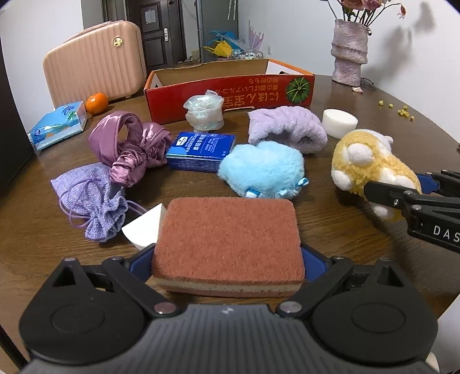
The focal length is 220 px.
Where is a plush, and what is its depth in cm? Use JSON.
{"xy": [267, 169], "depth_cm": 19.1}
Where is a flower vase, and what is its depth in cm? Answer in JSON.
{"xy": [348, 49], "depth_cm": 50.6}
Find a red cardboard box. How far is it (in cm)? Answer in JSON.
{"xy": [246, 83], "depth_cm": 34.5}
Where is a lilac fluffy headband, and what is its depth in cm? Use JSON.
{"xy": [293, 126], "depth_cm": 23.4}
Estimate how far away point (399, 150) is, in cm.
28.7
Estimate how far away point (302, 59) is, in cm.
119.1
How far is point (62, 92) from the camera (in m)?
0.435
